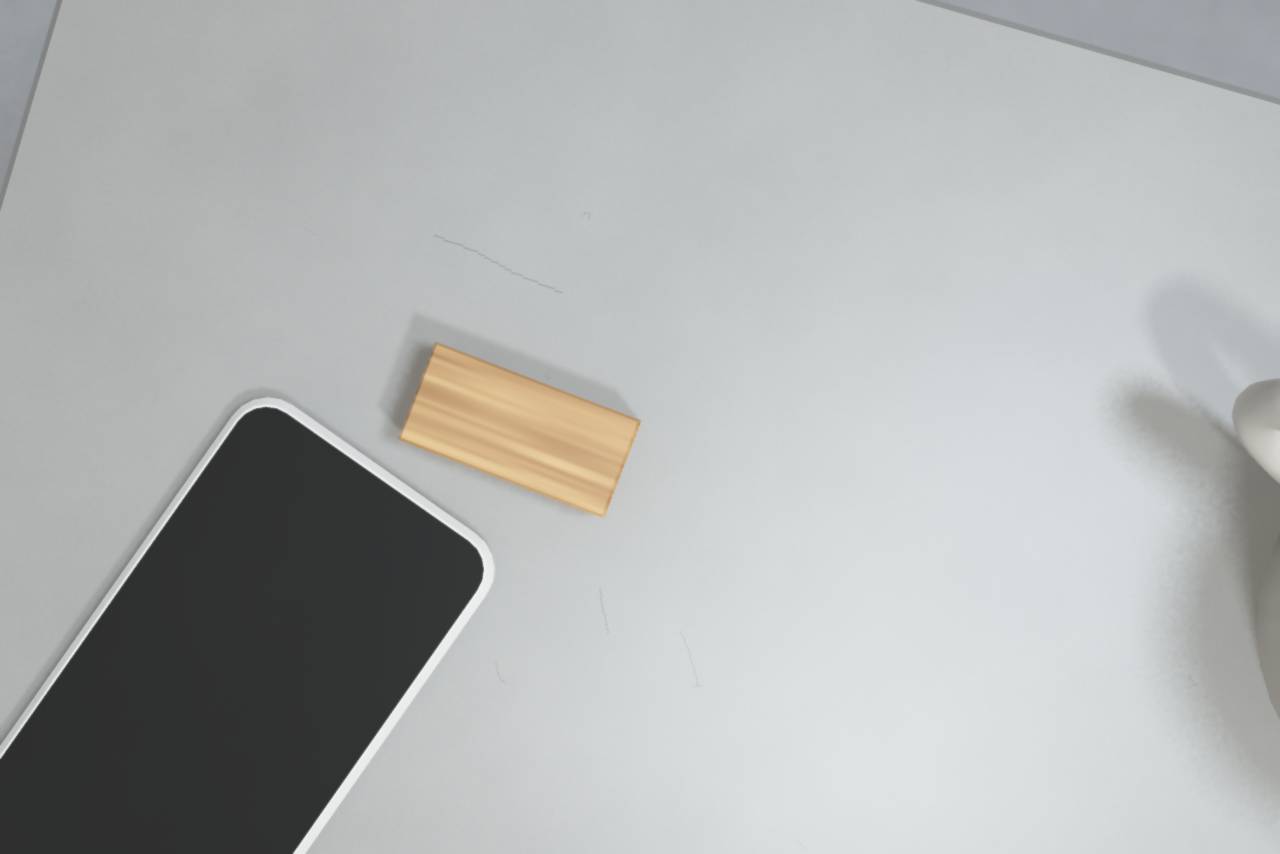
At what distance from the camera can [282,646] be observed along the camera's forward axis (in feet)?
1.21

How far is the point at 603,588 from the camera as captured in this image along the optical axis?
0.38 meters

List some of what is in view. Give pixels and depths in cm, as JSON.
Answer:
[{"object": "block", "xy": [519, 429], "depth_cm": 35.6}]

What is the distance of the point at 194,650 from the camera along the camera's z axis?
14.46 inches

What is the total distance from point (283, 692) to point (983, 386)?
0.552 ft

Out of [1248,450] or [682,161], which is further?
[682,161]

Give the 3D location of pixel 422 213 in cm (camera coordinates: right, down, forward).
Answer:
(-4.9, -4.8, 37.7)

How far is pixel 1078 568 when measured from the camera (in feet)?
1.23

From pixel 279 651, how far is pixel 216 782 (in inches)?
1.24

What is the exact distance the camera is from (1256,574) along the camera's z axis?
0.38 meters

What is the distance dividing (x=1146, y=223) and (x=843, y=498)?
9.1 cm

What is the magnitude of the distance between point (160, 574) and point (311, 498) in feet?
0.12

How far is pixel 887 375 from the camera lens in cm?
37.6

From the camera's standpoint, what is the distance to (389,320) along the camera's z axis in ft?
1.24

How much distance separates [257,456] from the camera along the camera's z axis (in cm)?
36.8

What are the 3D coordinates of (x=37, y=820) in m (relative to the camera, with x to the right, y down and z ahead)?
(-0.131, 0.086, 0.367)
